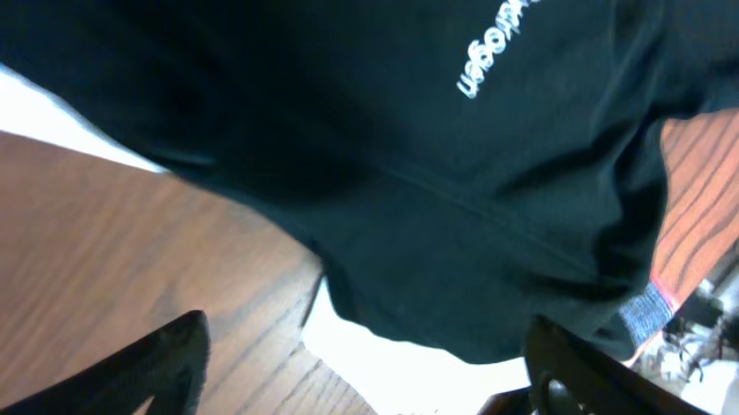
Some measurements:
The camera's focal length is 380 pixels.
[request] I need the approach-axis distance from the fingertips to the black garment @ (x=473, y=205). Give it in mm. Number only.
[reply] 93
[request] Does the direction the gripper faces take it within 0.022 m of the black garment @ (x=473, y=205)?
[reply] No.
